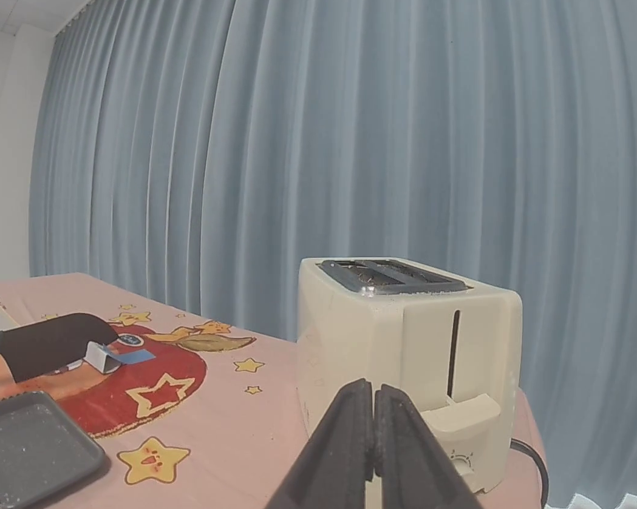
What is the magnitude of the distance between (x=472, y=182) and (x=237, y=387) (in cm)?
73.1

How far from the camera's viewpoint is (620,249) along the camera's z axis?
58.1cm

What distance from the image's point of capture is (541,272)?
69.7 cm

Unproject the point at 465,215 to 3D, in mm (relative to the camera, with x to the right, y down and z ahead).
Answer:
(394, -102, 784)

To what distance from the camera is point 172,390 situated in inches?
13.65

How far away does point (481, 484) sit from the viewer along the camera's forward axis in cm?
18.1

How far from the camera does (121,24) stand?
1.695 meters

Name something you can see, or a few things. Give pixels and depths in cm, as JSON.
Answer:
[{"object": "toaster", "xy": [364, 327], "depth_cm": 16.9}]

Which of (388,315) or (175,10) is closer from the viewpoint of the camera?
(388,315)

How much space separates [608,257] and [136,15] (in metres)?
2.695

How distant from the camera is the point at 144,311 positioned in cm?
62.2

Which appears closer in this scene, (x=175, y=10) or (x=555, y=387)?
(x=555, y=387)

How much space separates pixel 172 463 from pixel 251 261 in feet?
3.094

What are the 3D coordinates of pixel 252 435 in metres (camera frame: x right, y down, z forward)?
(-0.065, 0.169, 0.278)

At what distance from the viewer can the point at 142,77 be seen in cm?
150.8

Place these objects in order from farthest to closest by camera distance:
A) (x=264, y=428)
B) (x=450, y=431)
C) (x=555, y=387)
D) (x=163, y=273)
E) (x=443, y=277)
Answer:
(x=163, y=273), (x=555, y=387), (x=264, y=428), (x=443, y=277), (x=450, y=431)

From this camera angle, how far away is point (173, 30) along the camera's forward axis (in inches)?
53.17

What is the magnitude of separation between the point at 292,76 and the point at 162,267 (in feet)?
3.406
